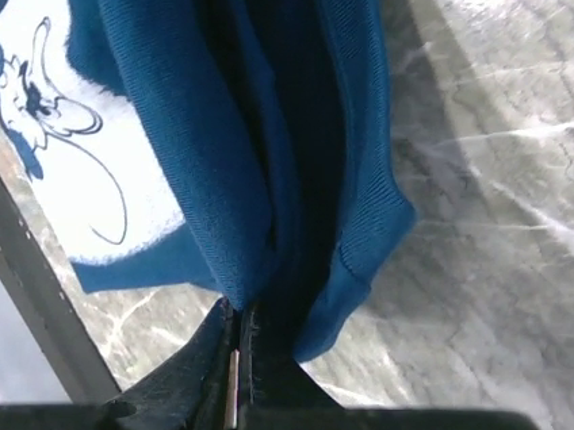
Query: What's the straight distance from the spot at (100, 92) over to the spot at (34, 330) (mm)? Just the number.
Result: 368
Query: From the viewpoint of this shot, is the spot at (536, 252) under 60 millimetres away? (Y/N)
Result: N.
Query: Would you say the spot at (217, 265) lies more than 70 millimetres from where the camera is? (Y/N)
Result: Y.
Query: Next, the distance between the spot at (217, 265) and the spot at (11, 173). Give it in mm. Just the number.
Result: 303
Query: Who's farther from the camera here, the spot at (100, 92) or the spot at (34, 330)?
Result: spot at (34, 330)
